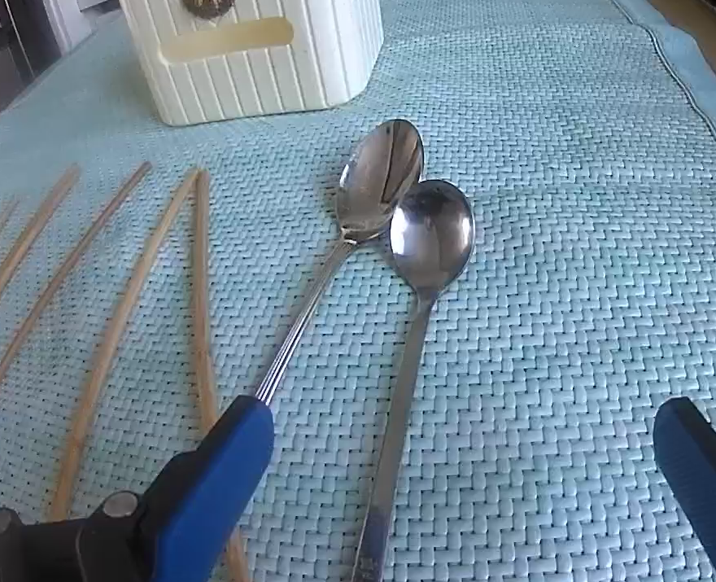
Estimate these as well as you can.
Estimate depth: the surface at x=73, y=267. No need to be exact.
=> It's about 25 cm away.
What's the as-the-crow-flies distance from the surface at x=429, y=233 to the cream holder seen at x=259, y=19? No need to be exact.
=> Close to 18 cm.
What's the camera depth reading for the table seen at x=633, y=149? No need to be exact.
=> Close to 23 cm.
